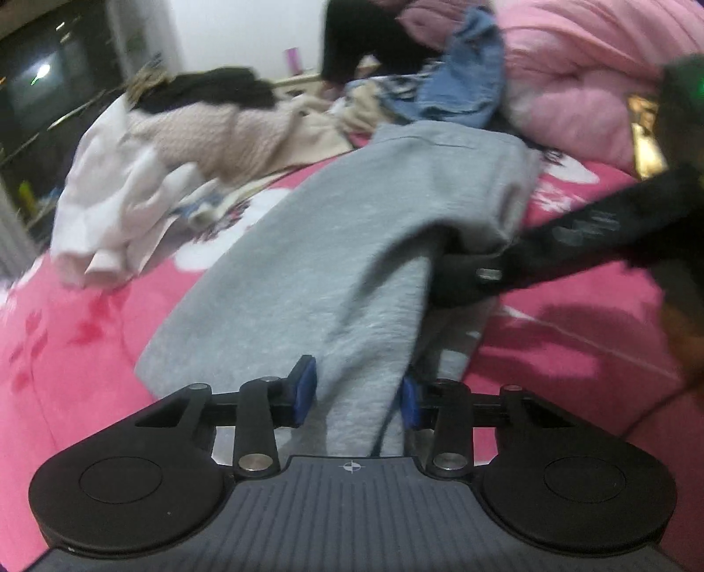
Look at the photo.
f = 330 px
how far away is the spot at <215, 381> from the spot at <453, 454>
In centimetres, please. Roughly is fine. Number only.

16

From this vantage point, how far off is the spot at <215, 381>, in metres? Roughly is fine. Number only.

0.18

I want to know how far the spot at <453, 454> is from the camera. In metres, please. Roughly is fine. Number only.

0.06

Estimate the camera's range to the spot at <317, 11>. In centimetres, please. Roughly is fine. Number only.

119

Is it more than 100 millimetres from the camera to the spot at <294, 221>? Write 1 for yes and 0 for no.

1

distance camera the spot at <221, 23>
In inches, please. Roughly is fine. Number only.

49

